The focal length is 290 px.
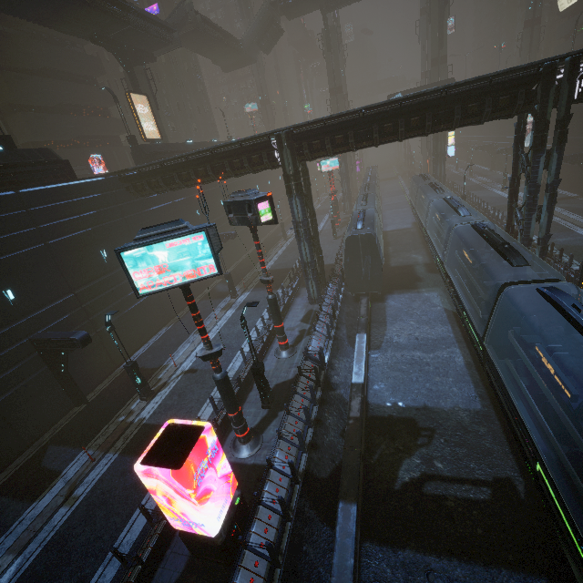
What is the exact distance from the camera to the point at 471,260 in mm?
13945

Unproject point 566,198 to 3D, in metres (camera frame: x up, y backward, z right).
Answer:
(10.60, -33.09, 31.18)

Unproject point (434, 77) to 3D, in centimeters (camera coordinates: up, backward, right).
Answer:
(3279, -4475, 2203)

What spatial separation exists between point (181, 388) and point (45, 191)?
13.6 metres

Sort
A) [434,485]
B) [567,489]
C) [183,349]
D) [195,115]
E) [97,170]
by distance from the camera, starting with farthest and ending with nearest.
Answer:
[195,115], [97,170], [183,349], [434,485], [567,489]

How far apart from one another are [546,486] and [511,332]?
460cm

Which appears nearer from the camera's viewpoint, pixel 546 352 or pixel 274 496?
pixel 546 352

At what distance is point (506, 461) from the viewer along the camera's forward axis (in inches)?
429

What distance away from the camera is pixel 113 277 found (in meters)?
20.3

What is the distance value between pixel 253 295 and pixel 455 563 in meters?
21.2

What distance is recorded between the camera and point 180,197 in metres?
27.8

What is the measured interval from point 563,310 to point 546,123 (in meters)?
11.7

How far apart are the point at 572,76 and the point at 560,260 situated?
11.8 meters

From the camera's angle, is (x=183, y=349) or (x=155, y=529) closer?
(x=155, y=529)

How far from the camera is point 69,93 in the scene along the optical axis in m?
29.1

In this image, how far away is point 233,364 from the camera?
1784cm

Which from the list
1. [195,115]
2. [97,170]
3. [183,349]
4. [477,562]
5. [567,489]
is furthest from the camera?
[195,115]

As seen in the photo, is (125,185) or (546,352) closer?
(546,352)

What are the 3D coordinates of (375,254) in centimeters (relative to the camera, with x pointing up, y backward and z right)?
(266, -2103, 608)

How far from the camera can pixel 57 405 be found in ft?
54.5

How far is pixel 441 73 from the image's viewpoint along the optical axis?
145 ft

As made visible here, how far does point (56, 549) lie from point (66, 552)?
1.75ft

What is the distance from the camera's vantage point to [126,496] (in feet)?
38.0
